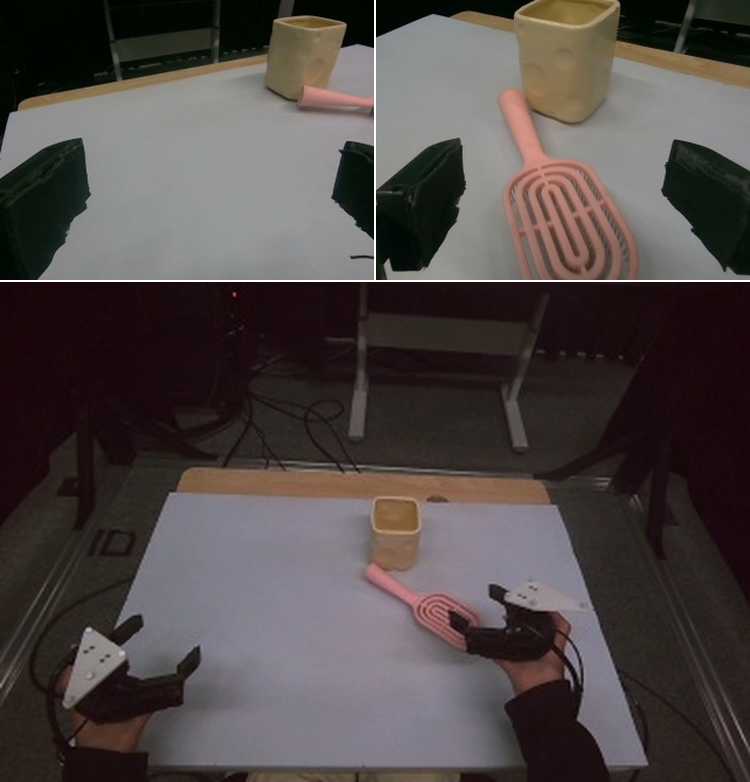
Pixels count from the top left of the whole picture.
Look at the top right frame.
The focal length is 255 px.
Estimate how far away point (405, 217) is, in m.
0.062
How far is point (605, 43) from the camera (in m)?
0.242
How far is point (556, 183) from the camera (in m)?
0.199
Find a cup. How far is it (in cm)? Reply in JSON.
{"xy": [567, 56], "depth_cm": 22.5}
